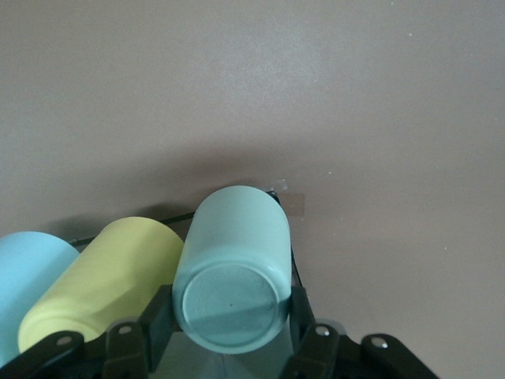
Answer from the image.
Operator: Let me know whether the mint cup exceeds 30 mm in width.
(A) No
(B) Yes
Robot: B
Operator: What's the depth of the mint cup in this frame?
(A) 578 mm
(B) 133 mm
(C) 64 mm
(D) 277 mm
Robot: B
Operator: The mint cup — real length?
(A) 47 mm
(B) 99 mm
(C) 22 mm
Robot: B
